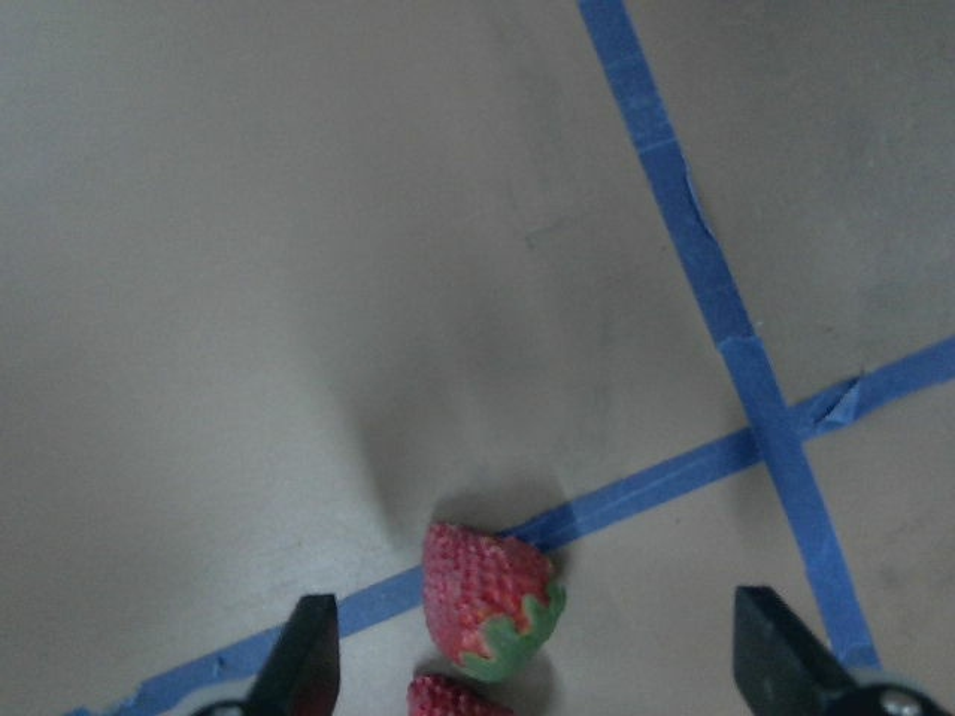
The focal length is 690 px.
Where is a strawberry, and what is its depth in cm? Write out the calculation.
Pixel: (496, 600)
Edge pixels: (472, 677), (502, 538)
Apparent size = √((502 − 472)² + (677 − 538)²) = 142 px
True size ≈ 3.0 cm
Depth = focal length × true size ÷ apparent size = 690 × 3.0 ÷ 142 = 14.6 cm
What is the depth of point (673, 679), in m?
0.179
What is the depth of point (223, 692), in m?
0.179
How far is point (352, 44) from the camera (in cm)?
16.0
